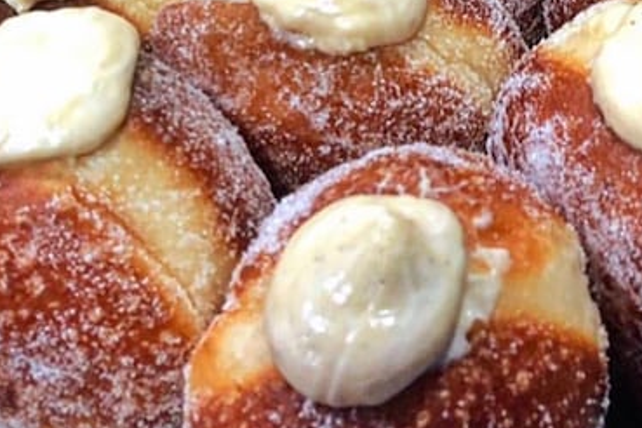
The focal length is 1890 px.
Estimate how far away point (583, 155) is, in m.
0.487
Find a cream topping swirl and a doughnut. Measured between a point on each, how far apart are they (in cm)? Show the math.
Cream topping swirl: pixel (374, 298), depth ≈ 42.9 cm
Doughnut: pixel (428, 395), depth ≈ 43.8 cm
Offset in the image plane ≈ 2.7 cm
Depth offset = 43.8 − 42.9 = 0.9 cm
Total distance = √(offset in the image plane² + depth offset²) = √(2.7² + 0.9²) = 2.8 cm
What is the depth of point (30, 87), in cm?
46.8
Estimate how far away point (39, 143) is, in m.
0.461
